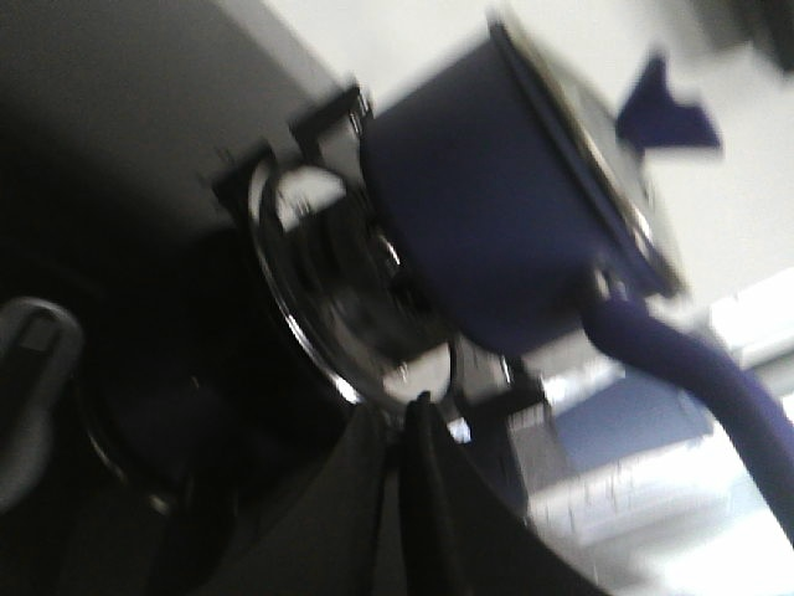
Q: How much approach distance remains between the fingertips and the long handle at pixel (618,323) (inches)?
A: 4.0 in
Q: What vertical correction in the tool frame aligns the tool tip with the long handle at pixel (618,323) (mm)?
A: 23 mm down
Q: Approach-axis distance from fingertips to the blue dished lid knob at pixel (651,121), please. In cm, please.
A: 18.7 cm
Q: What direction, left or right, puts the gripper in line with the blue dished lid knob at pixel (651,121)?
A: right
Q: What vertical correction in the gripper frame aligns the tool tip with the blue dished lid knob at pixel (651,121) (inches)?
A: 1.5 in up
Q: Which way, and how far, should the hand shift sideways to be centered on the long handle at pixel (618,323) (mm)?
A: 81 mm right
